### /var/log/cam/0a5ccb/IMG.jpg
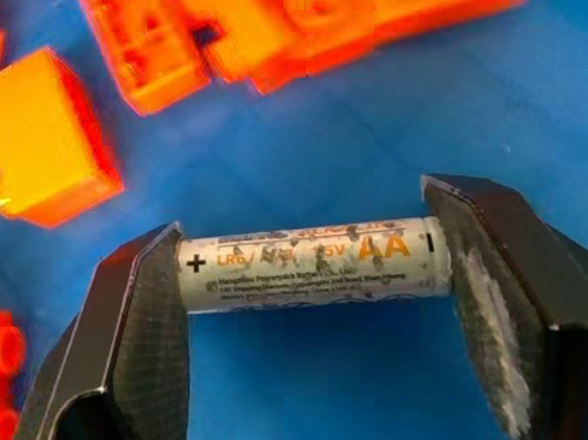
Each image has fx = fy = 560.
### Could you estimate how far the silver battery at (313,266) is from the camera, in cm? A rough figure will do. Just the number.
10

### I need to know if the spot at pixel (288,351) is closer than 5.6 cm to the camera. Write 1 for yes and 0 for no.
0

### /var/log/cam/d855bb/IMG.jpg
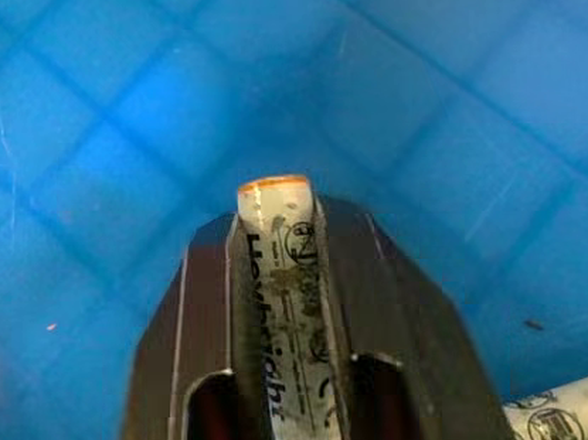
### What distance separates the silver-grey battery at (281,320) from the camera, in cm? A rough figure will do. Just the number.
9

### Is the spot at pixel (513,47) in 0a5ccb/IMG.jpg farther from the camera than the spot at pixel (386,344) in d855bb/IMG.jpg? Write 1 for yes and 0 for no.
1

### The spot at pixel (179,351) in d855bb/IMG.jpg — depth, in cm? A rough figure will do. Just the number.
7

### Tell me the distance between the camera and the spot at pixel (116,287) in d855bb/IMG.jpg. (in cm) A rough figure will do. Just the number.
11

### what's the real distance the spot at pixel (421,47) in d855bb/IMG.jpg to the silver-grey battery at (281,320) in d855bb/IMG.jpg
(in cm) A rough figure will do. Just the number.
7

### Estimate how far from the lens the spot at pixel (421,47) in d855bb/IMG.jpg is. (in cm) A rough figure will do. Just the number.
12

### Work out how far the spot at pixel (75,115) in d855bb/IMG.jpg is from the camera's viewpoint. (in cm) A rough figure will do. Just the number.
12

